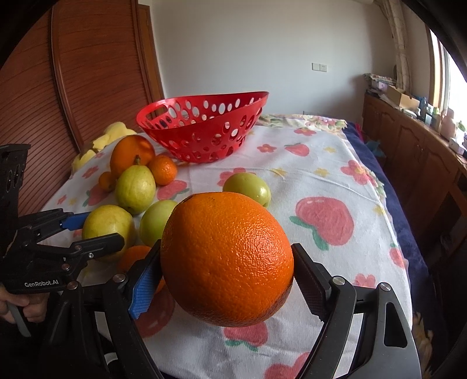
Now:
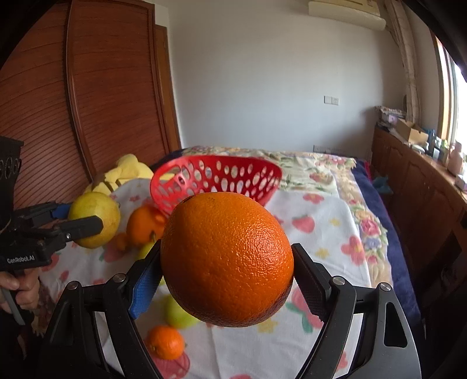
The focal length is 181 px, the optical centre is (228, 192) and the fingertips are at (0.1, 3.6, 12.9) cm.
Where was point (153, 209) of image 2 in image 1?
[138, 137]
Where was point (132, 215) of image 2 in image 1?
[116, 147]
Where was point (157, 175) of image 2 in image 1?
[143, 113]
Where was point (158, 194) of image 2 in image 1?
[143, 125]
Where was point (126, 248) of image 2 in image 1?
[110, 186]
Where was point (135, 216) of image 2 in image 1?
[119, 146]
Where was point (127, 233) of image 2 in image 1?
[111, 169]
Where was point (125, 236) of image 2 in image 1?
[109, 175]
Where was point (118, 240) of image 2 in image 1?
[102, 180]
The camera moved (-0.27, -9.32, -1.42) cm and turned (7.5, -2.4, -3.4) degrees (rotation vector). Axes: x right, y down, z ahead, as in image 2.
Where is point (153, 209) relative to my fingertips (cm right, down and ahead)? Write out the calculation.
Match in image 1: (138, 137)
Lens distortion: too large to triangulate
Depth ≈ 28.8 cm
Right of the camera ≈ -12.8 cm
Down from the camera ≈ 2.9 cm
Offset = (right, down, depth) − fingertips = (-12.8, 2.9, 28.8) − (0.1, 3.6, 12.9) = (-12.9, -0.7, 15.9) cm
Between the fingers? no
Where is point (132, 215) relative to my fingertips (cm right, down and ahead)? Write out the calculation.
Match in image 1: (116, 147)
Lens distortion: too large to triangulate
Depth ≈ 27.4 cm
Right of the camera ≈ -16.2 cm
Down from the camera ≈ 3.9 cm
Offset = (right, down, depth) − fingertips = (-16.2, 3.9, 27.4) − (0.1, 3.6, 12.9) = (-16.3, 0.3, 14.5) cm
Between the fingers? no
